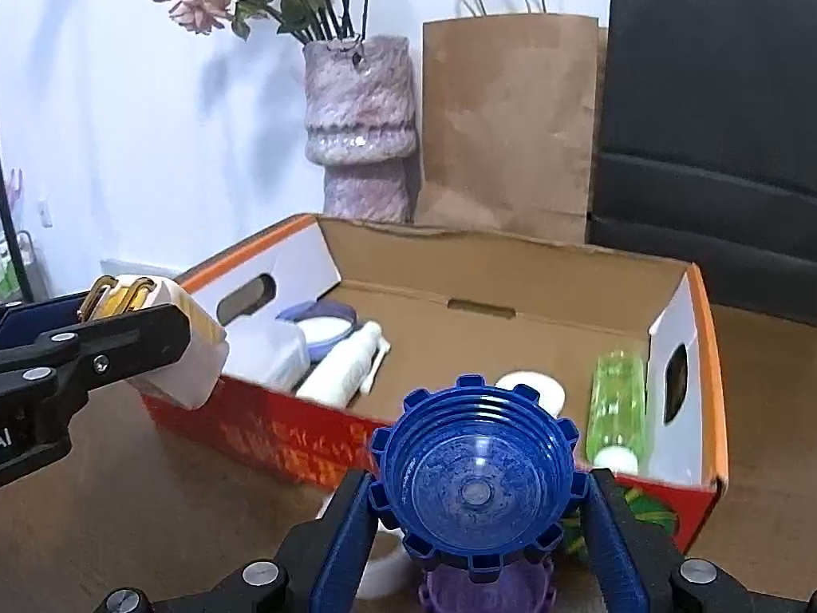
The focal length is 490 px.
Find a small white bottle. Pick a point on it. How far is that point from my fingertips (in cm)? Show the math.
Where the fingertips would meet: at (483, 484), depth ≈ 12.9 cm
Small white bottle: at (344, 368), depth ≈ 29.0 cm
Ahead = object depth - fingertip depth = 29.0 - 12.9 = 16.1 cm
Right of the fingertips ≈ -8.3 cm
Down from the fingertips ≈ -2.5 cm
Distance = √(ahead² + right² + down²) = √(16.1² + (-8.3)² + (-2.5)²) = 18.3 cm
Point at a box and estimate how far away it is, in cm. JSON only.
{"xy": [695, 480], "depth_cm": 17.1}
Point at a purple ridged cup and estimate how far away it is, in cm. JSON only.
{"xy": [487, 603], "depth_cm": 17.2}
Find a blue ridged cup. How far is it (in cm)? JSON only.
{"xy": [475, 477], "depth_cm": 12.2}
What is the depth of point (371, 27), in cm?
51.6
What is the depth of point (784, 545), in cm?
20.4
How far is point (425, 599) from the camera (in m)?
0.17
